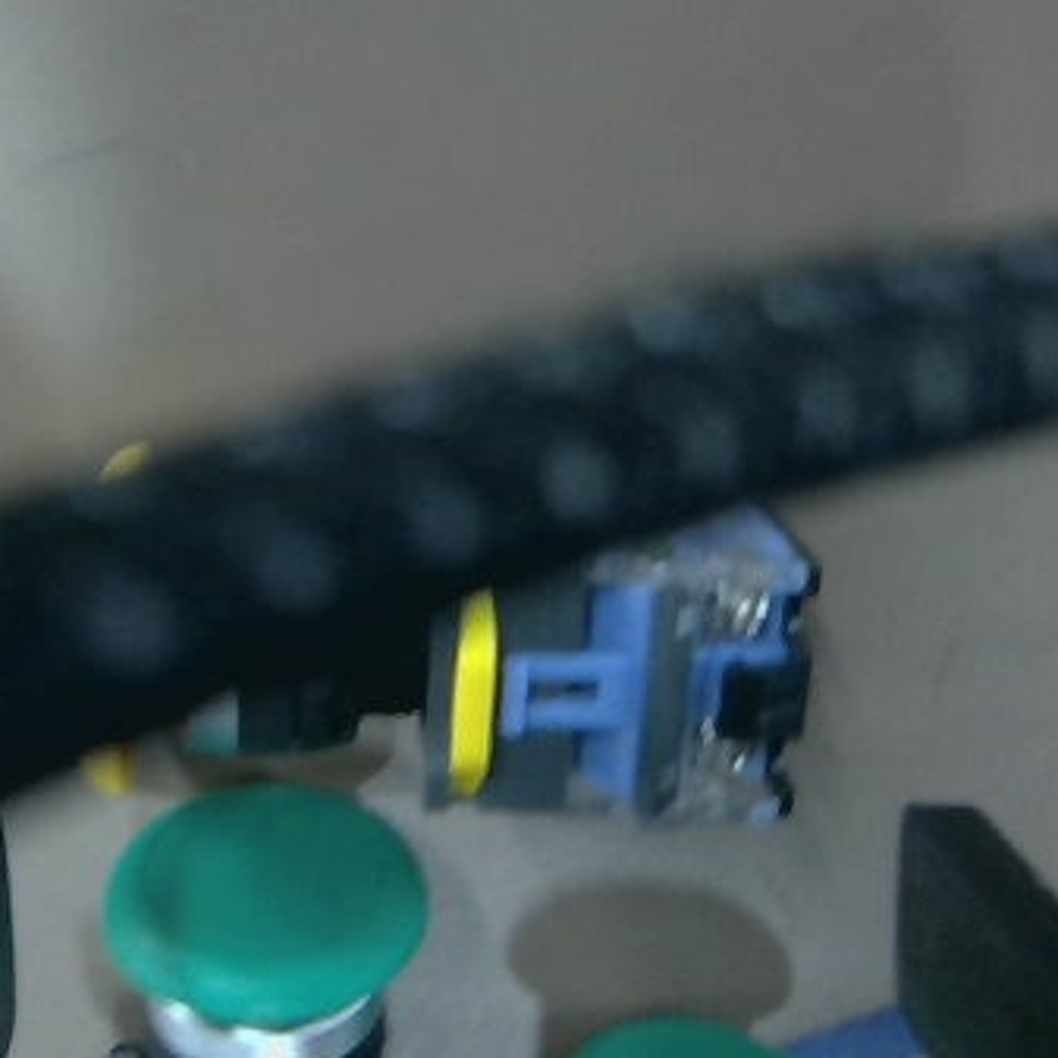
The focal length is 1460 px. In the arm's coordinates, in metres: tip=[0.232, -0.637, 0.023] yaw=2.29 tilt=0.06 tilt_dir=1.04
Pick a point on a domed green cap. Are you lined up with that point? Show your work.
Domed green cap: pixel (268, 902)
Where the gripper would land: (420, 719)
Gap right in the image ~ -0.020 m
Gap up in the image ~ -0.020 m
Image right, in the arm's axes = (cos(yaw), sin(yaw)) = (cos(2.29), sin(2.29)) = (-0.659, 0.752)
Image up, in the arm's axes = (-sin(yaw), cos(yaw)) = (-0.752, -0.659)
Move = gap right * image right + gap up * image up = -0.020 * (-0.659, 0.752) + (-0.020) * (-0.752, -0.659) = (0.028, -0.002) m
Target = tip + move = (0.232, -0.637) + (0.028, -0.002) = (0.260, -0.639) m
Length of the move = sqrt(0.028**2 + (-0.002)**2) = 0.028 m
Lined up (within 0.02 m)? 0.028 >= 0.02, so no
